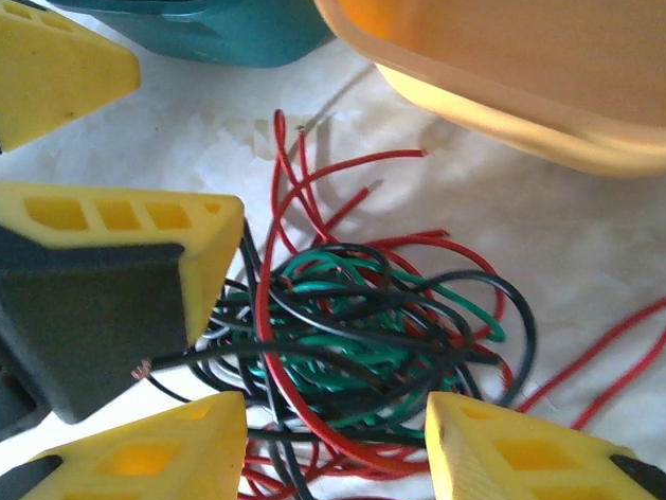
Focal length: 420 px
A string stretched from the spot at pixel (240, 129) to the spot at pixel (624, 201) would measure 18cm.
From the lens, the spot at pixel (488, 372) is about 16cm away.
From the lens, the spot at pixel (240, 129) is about 22cm away.
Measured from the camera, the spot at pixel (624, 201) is 16cm away.
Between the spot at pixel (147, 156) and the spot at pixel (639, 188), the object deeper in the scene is the spot at pixel (147, 156).
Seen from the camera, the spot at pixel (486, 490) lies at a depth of 6cm.
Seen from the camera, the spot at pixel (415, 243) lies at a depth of 18cm.
